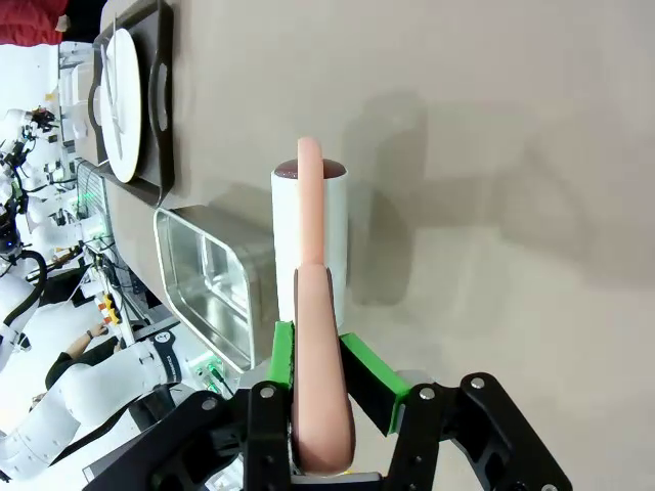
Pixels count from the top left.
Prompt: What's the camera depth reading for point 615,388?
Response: About 5.9 inches

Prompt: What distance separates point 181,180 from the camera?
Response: About 17.0 inches

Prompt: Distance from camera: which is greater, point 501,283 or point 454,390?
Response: Point 501,283

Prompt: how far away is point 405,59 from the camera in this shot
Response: About 7.5 inches

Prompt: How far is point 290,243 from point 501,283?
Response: About 4.7 inches

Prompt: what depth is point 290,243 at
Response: About 7.7 inches

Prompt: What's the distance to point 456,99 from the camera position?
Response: About 7.0 inches

